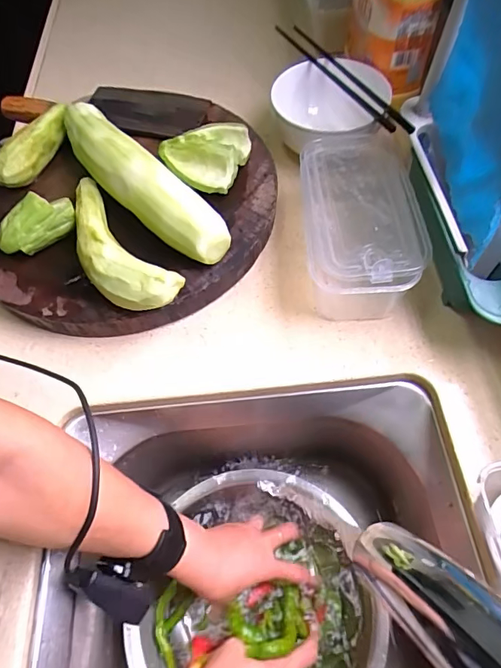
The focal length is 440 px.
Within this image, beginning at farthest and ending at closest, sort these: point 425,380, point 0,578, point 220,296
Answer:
point 220,296 > point 425,380 > point 0,578

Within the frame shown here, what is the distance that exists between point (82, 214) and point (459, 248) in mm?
377

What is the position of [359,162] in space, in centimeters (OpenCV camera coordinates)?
(12.0, -18.9, 48.3)

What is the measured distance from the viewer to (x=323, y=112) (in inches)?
26.80

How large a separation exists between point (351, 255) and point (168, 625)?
436 mm

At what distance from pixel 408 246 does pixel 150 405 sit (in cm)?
29.5

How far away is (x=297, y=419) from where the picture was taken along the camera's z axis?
0.463 meters

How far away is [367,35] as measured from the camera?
0.590 m

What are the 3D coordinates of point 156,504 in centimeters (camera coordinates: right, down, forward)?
(-8.4, 15.2, 39.3)

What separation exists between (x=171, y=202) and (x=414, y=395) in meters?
0.306

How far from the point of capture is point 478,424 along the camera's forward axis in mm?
408

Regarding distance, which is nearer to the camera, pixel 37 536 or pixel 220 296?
pixel 37 536

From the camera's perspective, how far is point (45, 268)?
47.1 cm

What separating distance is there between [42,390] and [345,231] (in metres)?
0.338

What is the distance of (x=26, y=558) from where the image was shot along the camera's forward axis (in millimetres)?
375

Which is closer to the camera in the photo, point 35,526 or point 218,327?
point 35,526

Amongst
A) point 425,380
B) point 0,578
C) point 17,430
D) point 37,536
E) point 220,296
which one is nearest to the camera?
point 17,430

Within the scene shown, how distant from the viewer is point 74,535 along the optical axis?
32.6 cm

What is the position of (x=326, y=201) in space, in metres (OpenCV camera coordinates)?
(0.081, -0.141, 0.467)

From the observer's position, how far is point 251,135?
0.555 m

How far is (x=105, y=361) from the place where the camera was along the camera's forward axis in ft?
1.505

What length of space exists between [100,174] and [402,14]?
39.2 centimetres

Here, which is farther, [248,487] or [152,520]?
[248,487]
